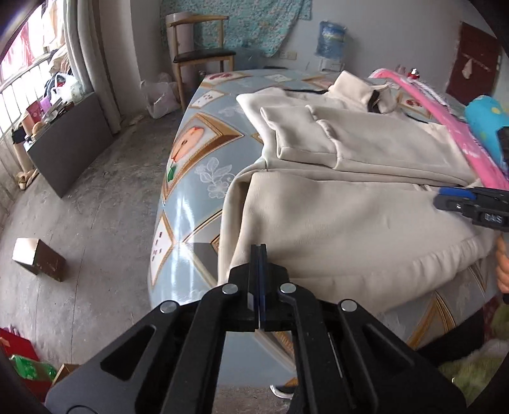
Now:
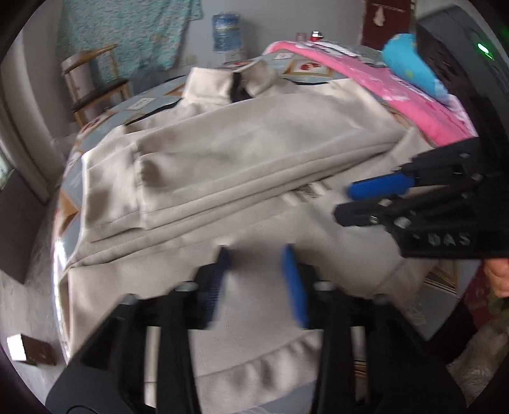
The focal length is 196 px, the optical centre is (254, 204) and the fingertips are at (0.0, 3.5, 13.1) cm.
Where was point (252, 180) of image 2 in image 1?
[404, 167]
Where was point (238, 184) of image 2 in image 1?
[398, 166]
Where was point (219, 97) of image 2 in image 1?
[360, 103]
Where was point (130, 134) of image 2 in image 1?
[293, 99]
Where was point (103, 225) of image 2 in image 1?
[304, 151]
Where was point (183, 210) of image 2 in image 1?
[367, 167]
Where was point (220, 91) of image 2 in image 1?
[361, 99]
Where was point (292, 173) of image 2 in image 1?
[420, 173]
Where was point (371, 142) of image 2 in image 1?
[456, 176]
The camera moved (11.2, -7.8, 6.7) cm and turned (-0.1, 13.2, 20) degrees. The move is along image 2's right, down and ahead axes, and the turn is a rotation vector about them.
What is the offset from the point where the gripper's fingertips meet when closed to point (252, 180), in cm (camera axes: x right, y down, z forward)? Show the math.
Match in image 1: (404, 167)
Lens distortion: too large to triangulate
Depth by eye ~ 15.6 cm
Right of the camera = (x - centre x) * depth / focal length = (252 - 254) * 15.6 / 196 = -0.2 cm
Down from the camera = (y - centre y) * depth / focal length = (180 - 204) * 15.6 / 196 = -1.9 cm
Offset = (right, down, depth) - fingertips = (-0.2, -1.9, 15.6) - (0.0, 3.5, 13.1) = (-0.2, -5.4, 2.5) cm
Between the fingers? no
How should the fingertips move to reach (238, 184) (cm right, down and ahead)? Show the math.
Match in image 1: (398, 166)
Lens distortion: too large to triangulate
Depth by eye ~ 15.4 cm
Right of the camera = (x - centre x) * depth / focal length = (238 - 254) * 15.4 / 196 = -1.3 cm
Down from the camera = (y - centre y) * depth / focal length = (184 - 204) * 15.4 / 196 = -1.6 cm
Offset = (right, down, depth) - fingertips = (-1.3, -1.6, 15.4) - (0.0, 3.5, 13.1) = (-1.3, -5.1, 2.3) cm
Between the fingers? no
